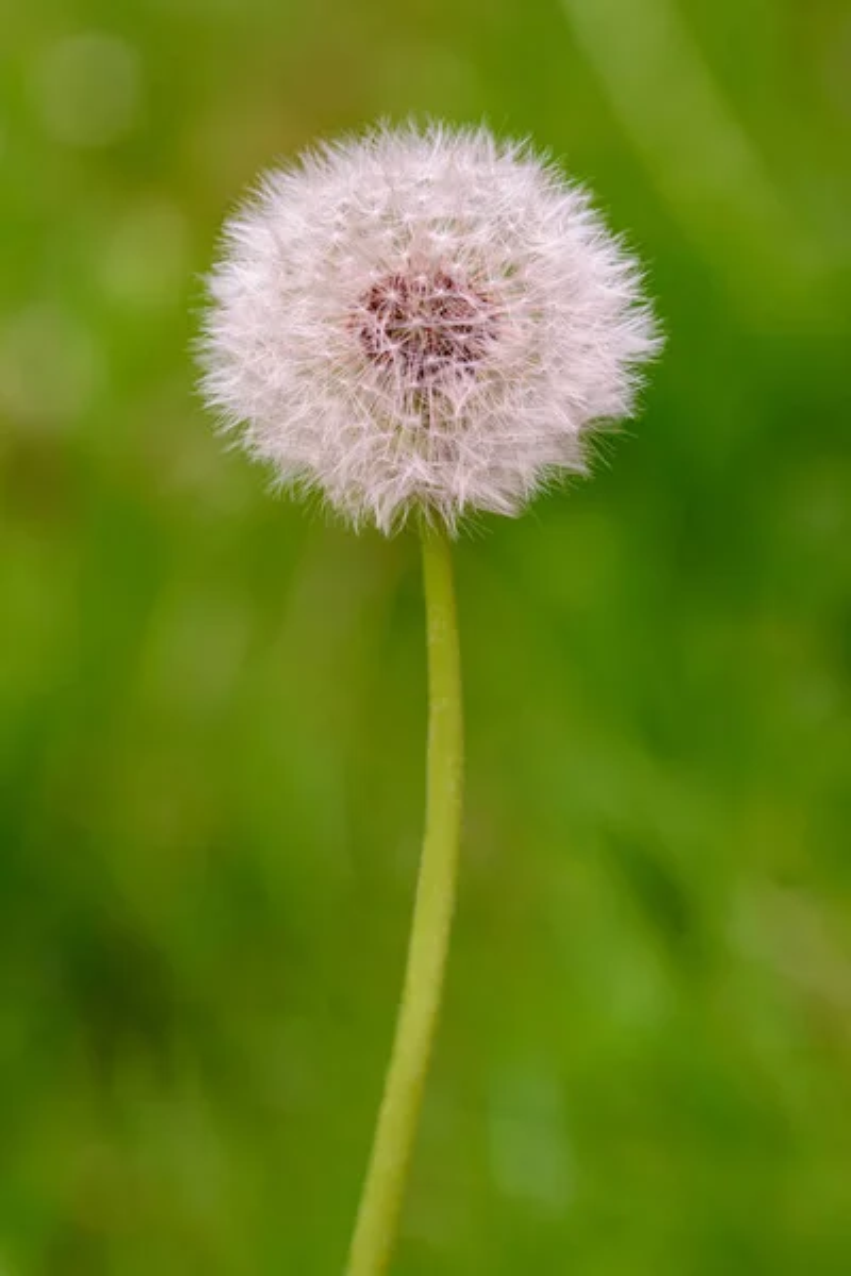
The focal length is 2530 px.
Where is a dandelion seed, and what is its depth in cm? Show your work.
Pixel: (424, 326)
Endpoints: (207, 326), (654, 326)
Span in the image = 654 - 207 = 447 px
Real span ≈ 4.1 cm
Distance from the camera = focal length · real span / span in the image = 2530 · 4.1 / 447 = 23.2 cm
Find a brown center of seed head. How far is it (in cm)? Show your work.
Pixel: (424, 326)
Endpoints: (356, 320), (492, 334)
Span in the image = √((492 - 356)² + (334 - 320)²) = 137 px
Real span ≈ 1.3 cm
Distance from the camera = focal length · real span / span in the image = 2530 · 1.3 / 137 = 24.0 cm
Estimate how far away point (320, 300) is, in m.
0.236
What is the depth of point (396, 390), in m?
0.229
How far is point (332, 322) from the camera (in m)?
0.235
